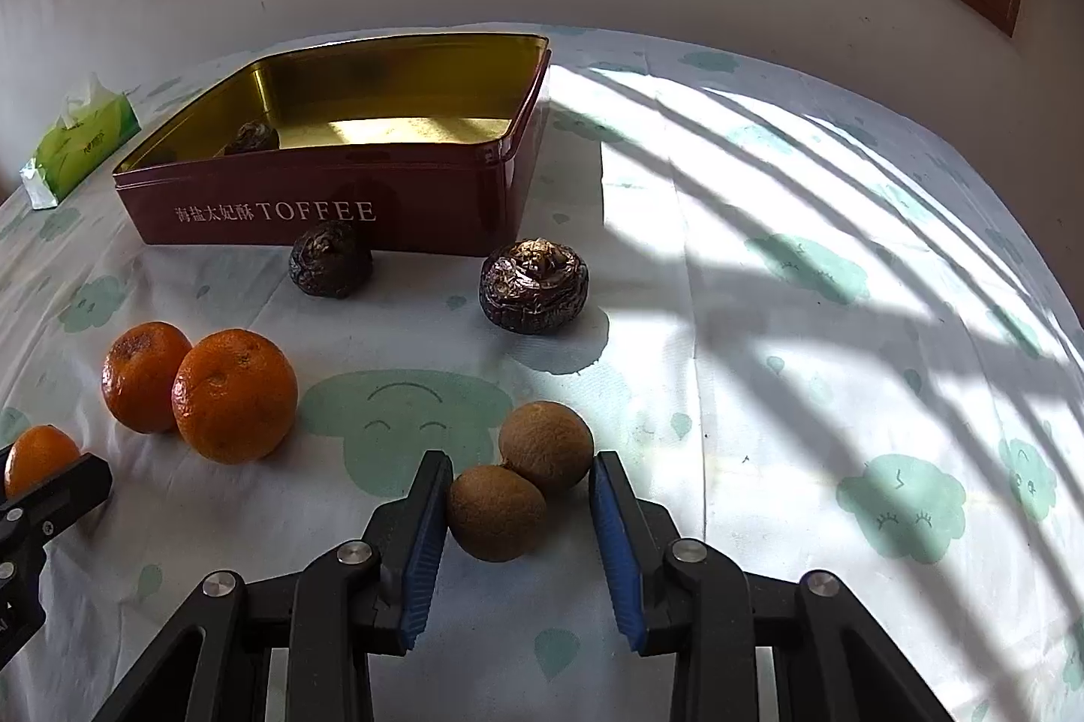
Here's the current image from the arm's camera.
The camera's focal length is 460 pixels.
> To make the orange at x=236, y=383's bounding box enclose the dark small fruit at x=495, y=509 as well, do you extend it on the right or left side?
Right.
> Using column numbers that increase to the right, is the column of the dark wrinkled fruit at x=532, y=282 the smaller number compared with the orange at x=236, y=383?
No.
